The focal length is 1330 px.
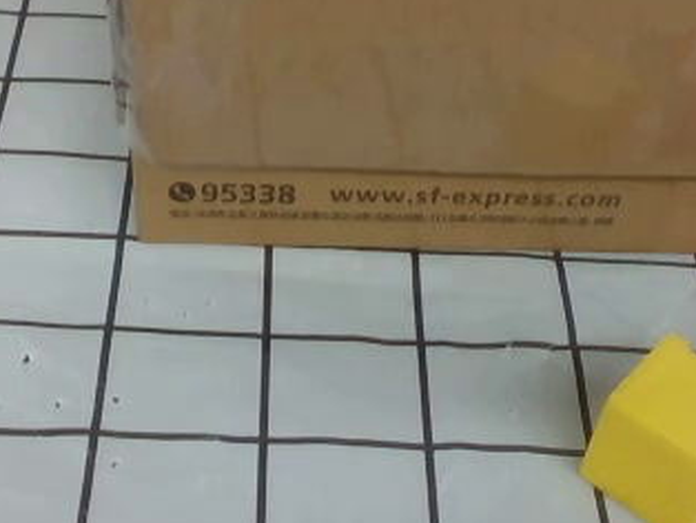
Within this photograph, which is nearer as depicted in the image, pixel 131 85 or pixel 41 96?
pixel 131 85

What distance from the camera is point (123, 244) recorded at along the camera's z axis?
17.72 inches

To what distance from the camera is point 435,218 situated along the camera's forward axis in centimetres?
44.6

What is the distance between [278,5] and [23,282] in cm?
13.1

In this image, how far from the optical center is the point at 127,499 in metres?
0.378

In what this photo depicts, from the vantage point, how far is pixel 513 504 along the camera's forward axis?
1.273ft

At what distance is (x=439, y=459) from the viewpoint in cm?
39.7

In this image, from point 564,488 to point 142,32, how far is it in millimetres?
180

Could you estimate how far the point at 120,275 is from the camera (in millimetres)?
439

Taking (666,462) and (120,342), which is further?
(120,342)

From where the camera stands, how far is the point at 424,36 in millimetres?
385

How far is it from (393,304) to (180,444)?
0.089 m

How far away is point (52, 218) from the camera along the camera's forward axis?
1.497 feet

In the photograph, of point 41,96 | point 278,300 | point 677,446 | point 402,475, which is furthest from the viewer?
point 41,96

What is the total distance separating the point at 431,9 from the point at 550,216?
0.326ft

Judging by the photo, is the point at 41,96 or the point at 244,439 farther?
the point at 41,96

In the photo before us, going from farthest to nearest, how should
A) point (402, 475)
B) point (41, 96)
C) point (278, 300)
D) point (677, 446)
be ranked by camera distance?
1. point (41, 96)
2. point (278, 300)
3. point (402, 475)
4. point (677, 446)

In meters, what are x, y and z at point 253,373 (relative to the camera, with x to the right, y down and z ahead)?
(-0.029, 0.035, 0.415)

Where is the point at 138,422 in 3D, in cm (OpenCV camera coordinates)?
(-6.3, 4.8, 39.8)

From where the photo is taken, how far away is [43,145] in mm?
482

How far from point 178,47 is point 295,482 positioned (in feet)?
0.426

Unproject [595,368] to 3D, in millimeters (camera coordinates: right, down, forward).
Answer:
(79, 35, 428)

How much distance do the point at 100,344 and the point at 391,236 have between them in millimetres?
104
